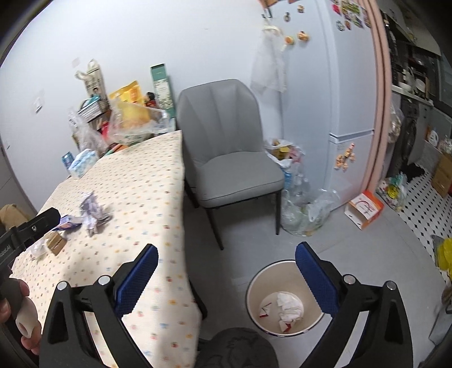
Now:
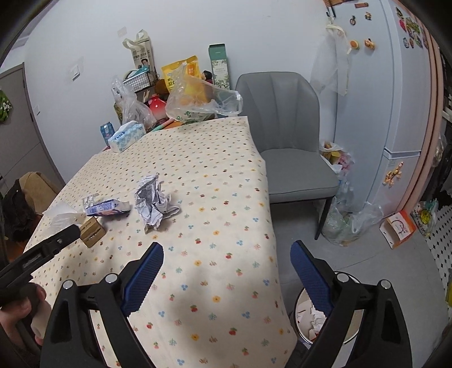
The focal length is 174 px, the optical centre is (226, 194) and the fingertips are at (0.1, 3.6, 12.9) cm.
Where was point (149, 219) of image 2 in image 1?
[89, 225]
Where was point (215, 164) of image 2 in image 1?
[142, 177]
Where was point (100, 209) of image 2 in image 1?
[60, 224]
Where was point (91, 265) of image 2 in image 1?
[57, 267]
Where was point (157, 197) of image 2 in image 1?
[93, 207]
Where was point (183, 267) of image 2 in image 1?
[109, 255]
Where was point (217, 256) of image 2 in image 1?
[129, 244]
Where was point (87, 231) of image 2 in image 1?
[52, 242]
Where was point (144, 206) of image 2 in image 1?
[85, 216]
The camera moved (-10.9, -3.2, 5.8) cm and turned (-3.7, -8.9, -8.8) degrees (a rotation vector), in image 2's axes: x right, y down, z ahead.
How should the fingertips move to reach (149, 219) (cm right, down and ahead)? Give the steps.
Same point in image 1: (89, 225)
Lens distortion: large, but it has little effect on this depth
With the camera's turn undone = (89, 225) rotated by (3.7, 8.9, 8.8) degrees = (127, 194)
Parallax in y = 194 − 219 = -25 px
Pixels from centre = 194 − 194 = 0 px
Depth = (focal length × move down − pixels from centre × move ahead) / parallax = (174 × (-3.2) − 0 × 5.8) / (-25) = (-556.8 − 0) / (-25) = -556.8 / (-25) = 22.3 cm
Right of the camera ≈ -10.6 cm
Down from the camera ≈ 3.5 cm
Offset = (right, down, depth) − fingertips = (-10.6, 3.5, 22.3) − (0.1, 3.6, 12.9) = (-10.7, -0.1, 9.4) cm
Between the fingers? no
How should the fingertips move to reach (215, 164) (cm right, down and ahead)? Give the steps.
Same point in image 1: (142, 177)
Lens distortion: too large to triangulate
Estimated depth ≈ 34.8 cm
Right of the camera = (x − centre x) × depth / focal length = (215 − 226) × 34.8 / 174 = -2.2 cm
Down from the camera = (y − centre y) × depth / focal length = (164 − 194) × 34.8 / 174 = -6.0 cm
Offset = (right, down, depth) − fingertips = (-2.2, -6.0, 34.8) − (0.1, 3.6, 12.9) = (-2.3, -9.6, 21.9) cm
Between the fingers? no
